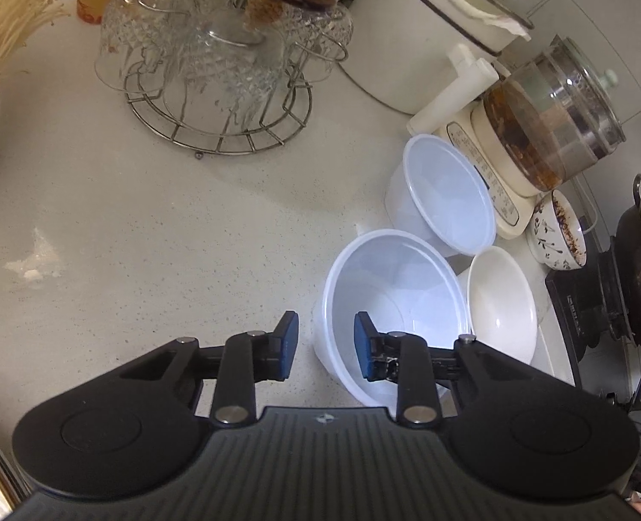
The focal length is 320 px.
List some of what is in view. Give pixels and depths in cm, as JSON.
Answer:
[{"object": "white ceramic bowl", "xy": [502, 305], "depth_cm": 28.3}, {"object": "stove", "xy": [590, 297], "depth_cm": 45.1}, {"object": "white pot", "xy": [429, 40], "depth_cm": 23.5}]

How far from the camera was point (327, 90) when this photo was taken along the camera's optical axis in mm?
294

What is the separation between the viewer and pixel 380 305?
0.778 feet

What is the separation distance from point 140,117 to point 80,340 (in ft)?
0.514

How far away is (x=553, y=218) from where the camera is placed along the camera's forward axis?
33.3cm

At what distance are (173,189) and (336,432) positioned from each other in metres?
0.188

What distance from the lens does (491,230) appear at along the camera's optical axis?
267mm

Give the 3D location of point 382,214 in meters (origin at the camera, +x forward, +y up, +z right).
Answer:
(0.270, 0.039, 0.053)

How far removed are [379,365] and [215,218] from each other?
146 millimetres

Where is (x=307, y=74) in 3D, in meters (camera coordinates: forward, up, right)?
(0.286, 0.188, -0.014)

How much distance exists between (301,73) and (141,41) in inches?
6.70

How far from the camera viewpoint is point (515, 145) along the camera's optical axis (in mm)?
303

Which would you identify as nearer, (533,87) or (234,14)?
(234,14)

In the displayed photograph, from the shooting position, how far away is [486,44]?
8.90 inches

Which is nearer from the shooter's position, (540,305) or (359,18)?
(359,18)

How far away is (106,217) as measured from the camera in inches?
6.54

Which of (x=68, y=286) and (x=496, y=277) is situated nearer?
(x=68, y=286)

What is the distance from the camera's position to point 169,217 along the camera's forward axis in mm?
187
